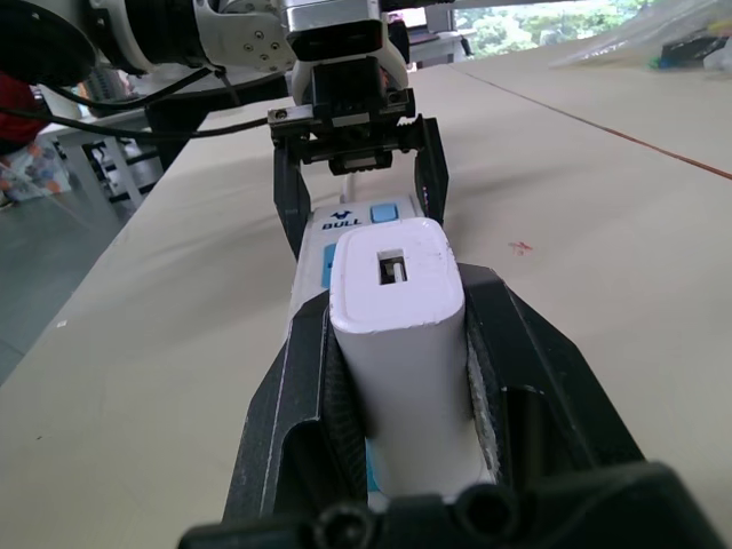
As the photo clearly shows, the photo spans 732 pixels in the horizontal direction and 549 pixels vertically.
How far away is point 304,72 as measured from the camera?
0.22m

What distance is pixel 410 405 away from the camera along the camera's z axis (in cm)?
7.6

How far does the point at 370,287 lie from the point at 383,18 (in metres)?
0.17

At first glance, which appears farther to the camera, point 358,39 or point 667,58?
point 667,58

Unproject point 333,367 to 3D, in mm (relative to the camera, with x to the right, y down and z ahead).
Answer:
(-4, 15, 72)

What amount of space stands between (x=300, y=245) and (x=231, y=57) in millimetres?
148

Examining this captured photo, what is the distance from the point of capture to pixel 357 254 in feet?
0.28

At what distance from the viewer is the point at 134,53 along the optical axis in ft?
0.90

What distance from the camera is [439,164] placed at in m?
0.21

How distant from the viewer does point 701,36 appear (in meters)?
0.41

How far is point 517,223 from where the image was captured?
0.23 m

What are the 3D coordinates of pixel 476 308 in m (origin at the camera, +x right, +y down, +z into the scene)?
(0.019, 0.006, 0.073)

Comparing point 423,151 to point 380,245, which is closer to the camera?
point 380,245

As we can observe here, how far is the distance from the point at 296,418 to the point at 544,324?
0.04 m

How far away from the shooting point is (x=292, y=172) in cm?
21.2

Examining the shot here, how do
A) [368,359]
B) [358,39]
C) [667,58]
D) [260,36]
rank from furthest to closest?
[667,58] → [260,36] → [358,39] → [368,359]

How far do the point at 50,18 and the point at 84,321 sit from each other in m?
0.17

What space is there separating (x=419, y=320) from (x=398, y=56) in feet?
0.66

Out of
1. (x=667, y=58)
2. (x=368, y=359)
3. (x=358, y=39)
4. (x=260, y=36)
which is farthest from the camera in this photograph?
(x=667, y=58)

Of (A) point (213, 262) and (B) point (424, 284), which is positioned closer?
(B) point (424, 284)

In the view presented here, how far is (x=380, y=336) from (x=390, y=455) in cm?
2.9

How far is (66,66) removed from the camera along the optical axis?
263mm

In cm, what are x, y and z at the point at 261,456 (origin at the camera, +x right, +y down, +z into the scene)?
(-1.3, 2.5, 6.1)
